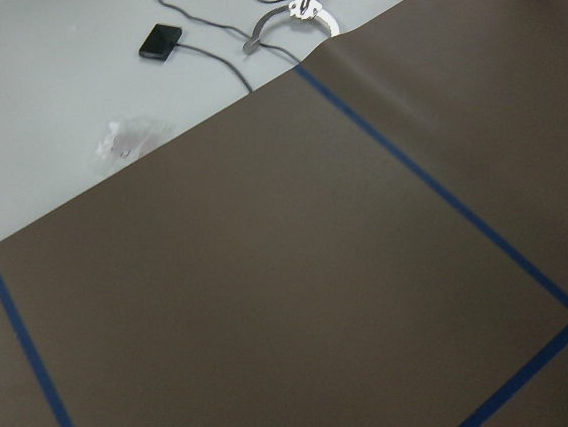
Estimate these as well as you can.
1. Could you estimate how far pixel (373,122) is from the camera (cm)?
About 49.2cm from the camera.
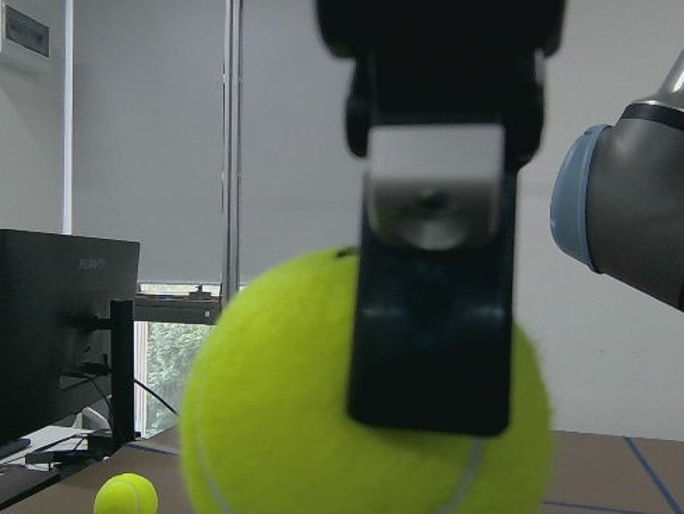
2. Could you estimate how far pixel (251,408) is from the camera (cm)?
About 17.9cm from the camera.
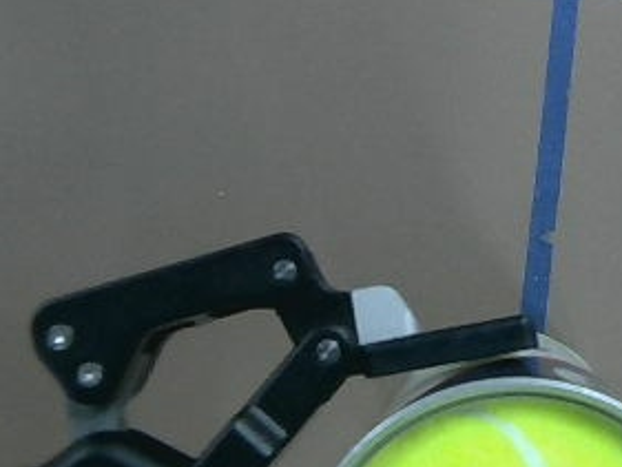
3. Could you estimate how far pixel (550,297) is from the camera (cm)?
About 38.9cm from the camera.
